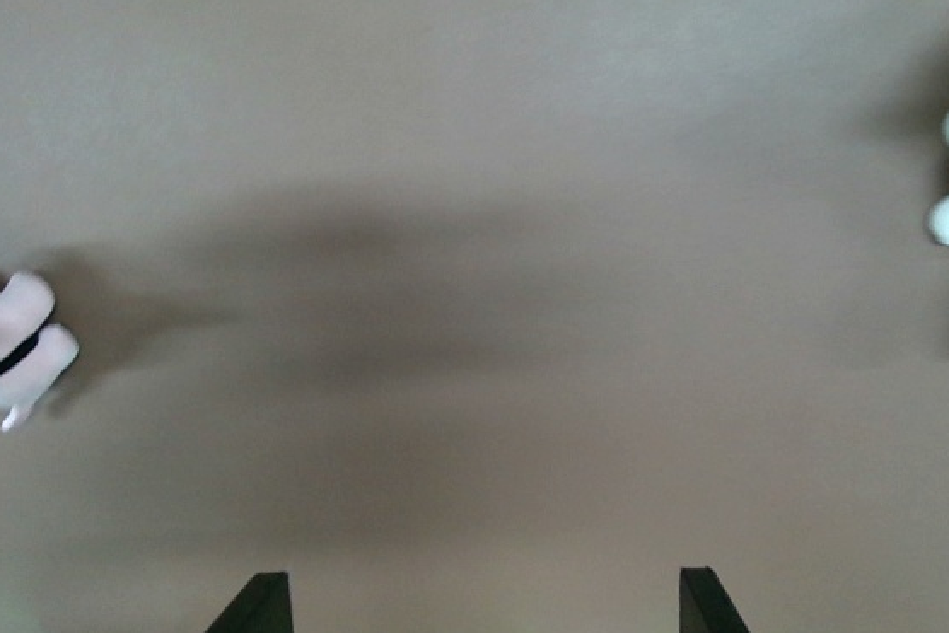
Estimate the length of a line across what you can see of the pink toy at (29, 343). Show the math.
Real size ≈ 13.7 cm
Edge pixels: (29, 273), (29, 417)
Size in pixels = 417 - 273 = 144 px
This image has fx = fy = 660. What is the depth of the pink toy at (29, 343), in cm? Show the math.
Depth = focal length · real size / size in pixels = 660 · 13.7 / 144 = 62.8 cm
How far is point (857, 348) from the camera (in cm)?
57.4
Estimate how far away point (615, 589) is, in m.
0.67
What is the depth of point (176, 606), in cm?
71.3
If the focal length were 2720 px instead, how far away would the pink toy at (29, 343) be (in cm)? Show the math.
Depth = focal length · real size / size in pixels = 2720 · 13.7 / 144 = 258.8 cm
